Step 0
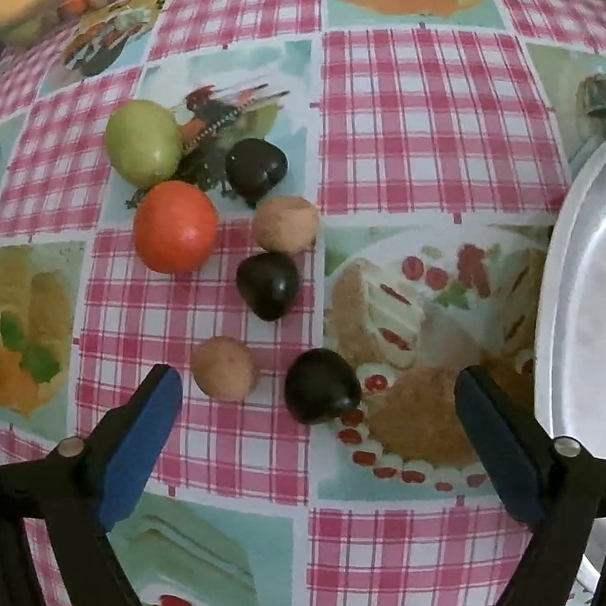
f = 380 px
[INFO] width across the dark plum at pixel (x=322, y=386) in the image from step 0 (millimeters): 27
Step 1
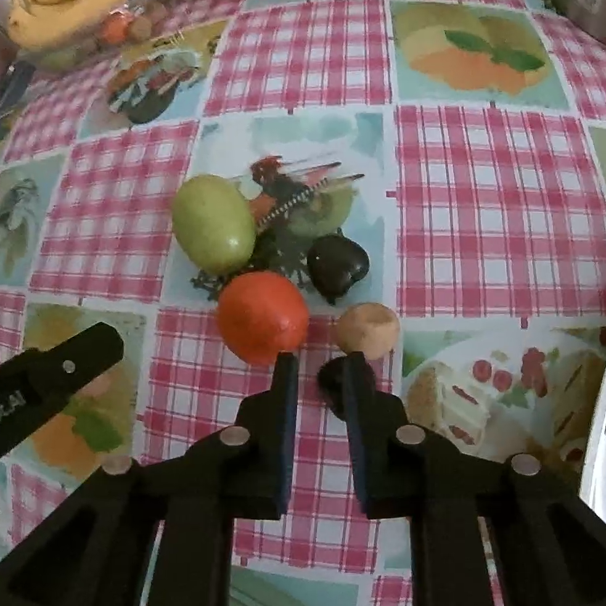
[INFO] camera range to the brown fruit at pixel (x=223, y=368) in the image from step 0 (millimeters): 129
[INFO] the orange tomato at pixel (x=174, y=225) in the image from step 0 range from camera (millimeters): 138
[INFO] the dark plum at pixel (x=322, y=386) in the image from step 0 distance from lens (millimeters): 124
